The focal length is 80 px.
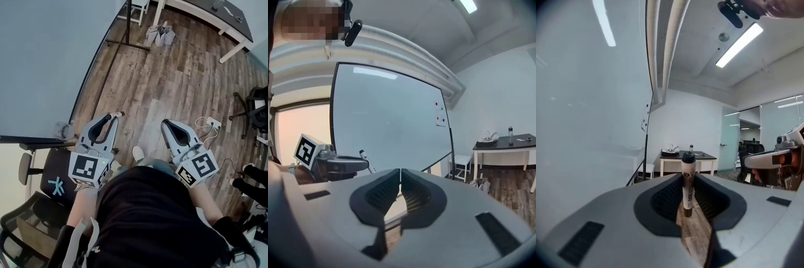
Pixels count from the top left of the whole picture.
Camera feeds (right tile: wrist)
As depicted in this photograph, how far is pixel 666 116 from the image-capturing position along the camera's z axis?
2297 mm

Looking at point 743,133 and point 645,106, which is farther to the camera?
point 743,133

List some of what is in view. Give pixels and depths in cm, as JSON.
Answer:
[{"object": "marker", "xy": [688, 179], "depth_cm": 10.1}]

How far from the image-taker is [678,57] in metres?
1.84

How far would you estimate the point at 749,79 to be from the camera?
185.1 cm

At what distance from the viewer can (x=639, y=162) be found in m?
0.84

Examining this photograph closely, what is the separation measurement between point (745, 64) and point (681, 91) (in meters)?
2.16

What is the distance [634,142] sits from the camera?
65.1cm

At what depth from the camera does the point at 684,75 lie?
7.843 feet

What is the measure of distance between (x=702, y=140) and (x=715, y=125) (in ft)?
2.23

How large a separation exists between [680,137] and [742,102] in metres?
2.72

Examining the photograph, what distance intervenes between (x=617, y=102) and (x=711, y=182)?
0.41 metres

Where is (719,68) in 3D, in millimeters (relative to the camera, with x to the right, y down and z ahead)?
(1449, -2107, 1944)

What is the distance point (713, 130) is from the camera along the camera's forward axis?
7.924 ft

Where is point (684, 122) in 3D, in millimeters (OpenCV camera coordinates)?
(404, -334, 2338)

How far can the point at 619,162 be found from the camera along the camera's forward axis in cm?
39.9

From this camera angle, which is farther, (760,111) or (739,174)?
(760,111)

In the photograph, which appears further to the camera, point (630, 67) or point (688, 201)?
point (630, 67)
